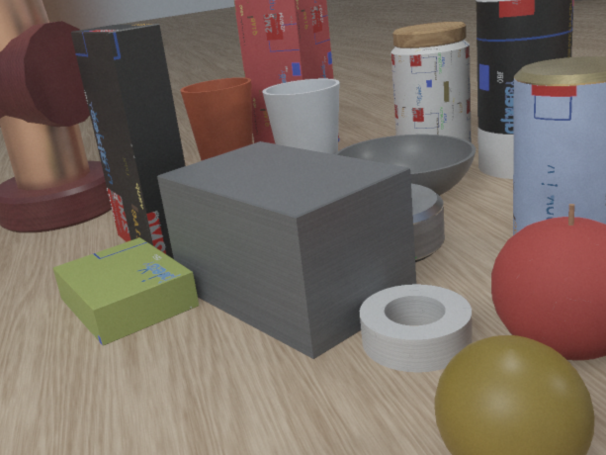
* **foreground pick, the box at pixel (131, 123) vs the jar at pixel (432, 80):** the box
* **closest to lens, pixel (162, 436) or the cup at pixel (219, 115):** pixel (162, 436)
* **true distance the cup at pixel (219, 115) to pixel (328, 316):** 13 inches
